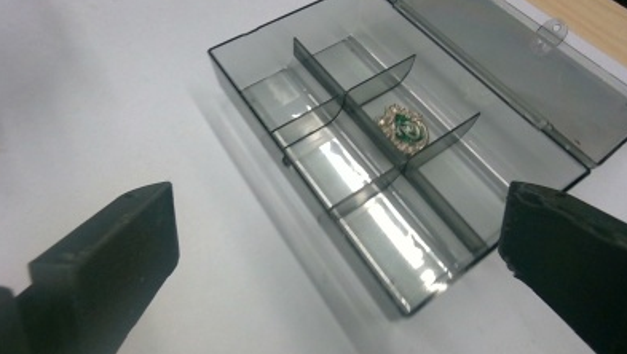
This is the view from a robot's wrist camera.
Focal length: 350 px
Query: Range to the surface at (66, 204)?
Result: 21.0 cm
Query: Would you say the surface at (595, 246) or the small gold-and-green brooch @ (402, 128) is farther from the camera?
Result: the small gold-and-green brooch @ (402, 128)
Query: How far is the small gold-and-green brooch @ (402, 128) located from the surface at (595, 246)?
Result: 17.3 cm
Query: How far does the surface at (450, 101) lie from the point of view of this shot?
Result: 24.6 cm
